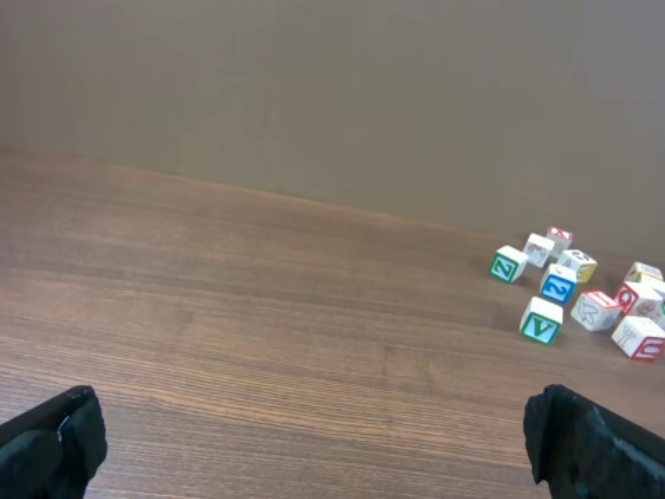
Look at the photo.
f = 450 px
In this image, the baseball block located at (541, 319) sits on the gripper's right.
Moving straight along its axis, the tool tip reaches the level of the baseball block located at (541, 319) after 0.284 m.
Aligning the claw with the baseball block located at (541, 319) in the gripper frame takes 0.207 m right and 0.174 m down.
